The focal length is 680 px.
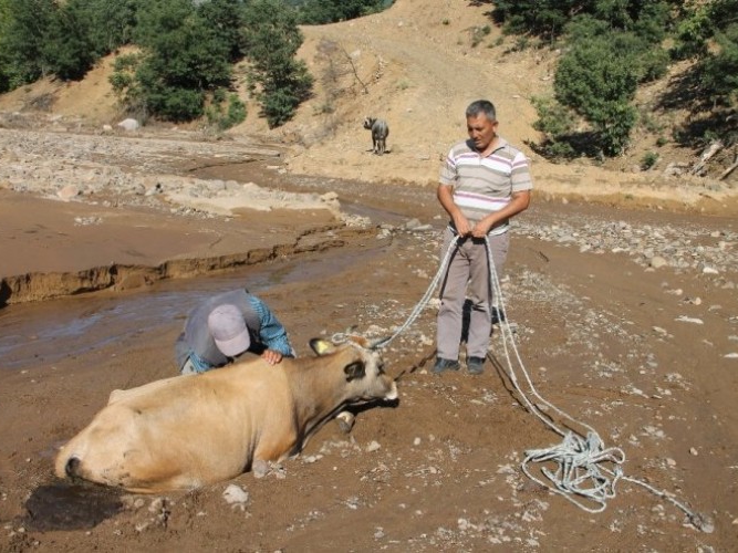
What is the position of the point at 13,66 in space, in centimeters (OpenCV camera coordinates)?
(-2351, -1388, 4515)

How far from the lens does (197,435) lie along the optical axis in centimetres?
416

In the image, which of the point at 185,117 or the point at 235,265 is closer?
the point at 235,265

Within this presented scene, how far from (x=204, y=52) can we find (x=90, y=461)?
34.6m

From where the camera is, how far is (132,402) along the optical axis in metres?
4.16

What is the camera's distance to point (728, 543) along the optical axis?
398cm

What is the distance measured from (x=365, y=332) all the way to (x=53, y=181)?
31.9 ft

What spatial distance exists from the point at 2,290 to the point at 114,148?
701 inches

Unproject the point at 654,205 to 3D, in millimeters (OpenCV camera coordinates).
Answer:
(6780, -1695, 16289)

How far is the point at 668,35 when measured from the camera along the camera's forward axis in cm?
2588

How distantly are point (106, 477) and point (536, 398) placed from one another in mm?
3432

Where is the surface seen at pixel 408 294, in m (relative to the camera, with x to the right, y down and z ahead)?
(0.51, 0.24, 8.83)

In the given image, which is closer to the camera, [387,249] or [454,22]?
[387,249]

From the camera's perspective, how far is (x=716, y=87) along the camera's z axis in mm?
18319

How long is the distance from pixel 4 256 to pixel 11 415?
164 inches

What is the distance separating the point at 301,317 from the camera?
778cm

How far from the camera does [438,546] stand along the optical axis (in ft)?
12.6

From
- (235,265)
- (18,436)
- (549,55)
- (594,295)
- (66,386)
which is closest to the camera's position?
(18,436)

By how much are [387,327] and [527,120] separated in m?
20.0

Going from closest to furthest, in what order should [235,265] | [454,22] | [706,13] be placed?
[235,265] → [706,13] → [454,22]

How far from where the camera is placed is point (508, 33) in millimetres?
35229

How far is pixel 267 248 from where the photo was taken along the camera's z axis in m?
11.1
